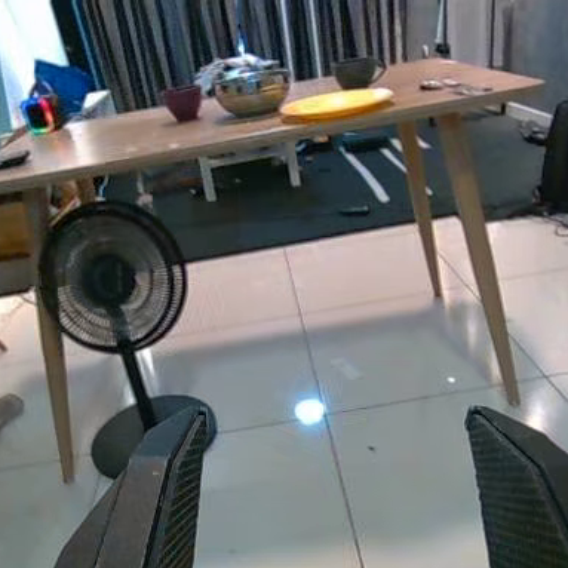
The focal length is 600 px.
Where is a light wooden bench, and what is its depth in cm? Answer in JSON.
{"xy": [240, 125], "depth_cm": 113.7}
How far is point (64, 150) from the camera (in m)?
1.21
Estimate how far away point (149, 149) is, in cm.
107.9
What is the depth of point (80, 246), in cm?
124.4
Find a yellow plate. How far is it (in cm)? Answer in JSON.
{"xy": [337, 104], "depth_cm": 107.1}
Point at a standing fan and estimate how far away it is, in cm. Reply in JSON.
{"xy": [113, 282], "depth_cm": 126.5}
